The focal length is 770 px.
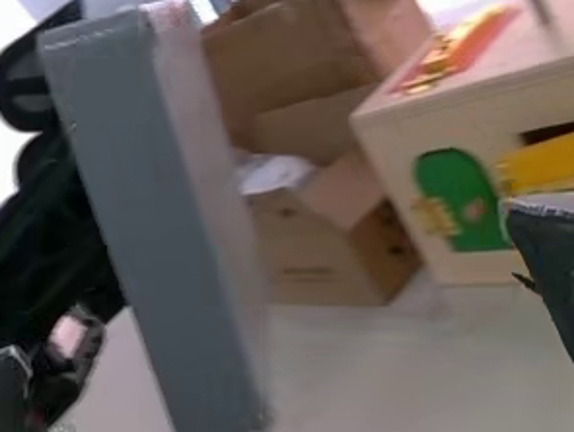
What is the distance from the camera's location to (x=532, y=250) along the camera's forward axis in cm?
9.9

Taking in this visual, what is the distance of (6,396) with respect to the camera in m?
0.098

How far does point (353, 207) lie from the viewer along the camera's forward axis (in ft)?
1.766

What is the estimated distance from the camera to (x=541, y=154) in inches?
16.40

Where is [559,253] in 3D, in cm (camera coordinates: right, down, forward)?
(3.1, 0.5, 9.1)

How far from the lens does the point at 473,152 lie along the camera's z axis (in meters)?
0.449

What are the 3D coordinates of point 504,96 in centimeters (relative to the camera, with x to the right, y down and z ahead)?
(11.3, -6.2, 42.1)

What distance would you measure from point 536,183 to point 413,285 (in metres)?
0.154

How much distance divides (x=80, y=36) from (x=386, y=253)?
1.423 feet

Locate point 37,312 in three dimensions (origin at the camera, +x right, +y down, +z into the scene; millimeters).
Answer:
(-63, 24, 186)

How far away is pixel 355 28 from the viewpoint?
2.012ft

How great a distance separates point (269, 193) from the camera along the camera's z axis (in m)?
0.556

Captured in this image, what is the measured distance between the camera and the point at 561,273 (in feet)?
0.299

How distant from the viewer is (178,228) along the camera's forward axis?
0.133 metres
